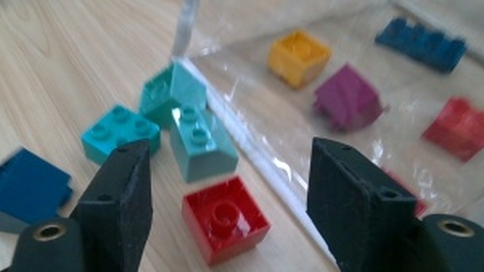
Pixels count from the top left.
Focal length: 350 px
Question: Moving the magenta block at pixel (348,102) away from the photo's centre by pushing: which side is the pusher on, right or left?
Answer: left

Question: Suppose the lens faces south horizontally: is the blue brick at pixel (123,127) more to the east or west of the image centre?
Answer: east

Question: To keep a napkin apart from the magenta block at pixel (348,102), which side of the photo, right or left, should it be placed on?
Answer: left

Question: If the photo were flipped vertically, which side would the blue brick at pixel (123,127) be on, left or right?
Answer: left

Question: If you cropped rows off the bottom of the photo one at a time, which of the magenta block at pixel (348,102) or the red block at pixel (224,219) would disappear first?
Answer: the red block

